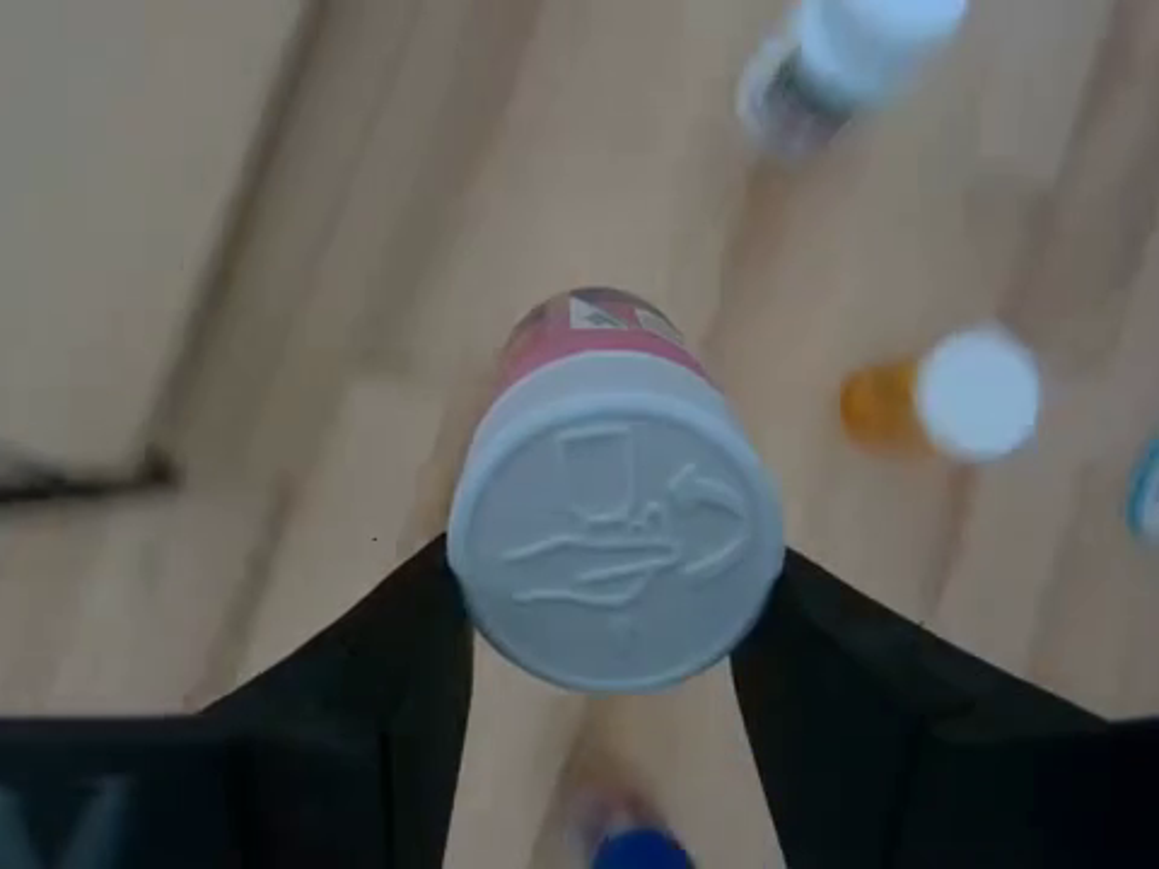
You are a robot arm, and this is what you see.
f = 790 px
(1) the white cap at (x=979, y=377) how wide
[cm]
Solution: Approximately 4.4 cm
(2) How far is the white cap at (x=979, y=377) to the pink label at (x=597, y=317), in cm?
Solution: Approximately 22.3 cm
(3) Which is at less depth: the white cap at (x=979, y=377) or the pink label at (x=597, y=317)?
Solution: The pink label
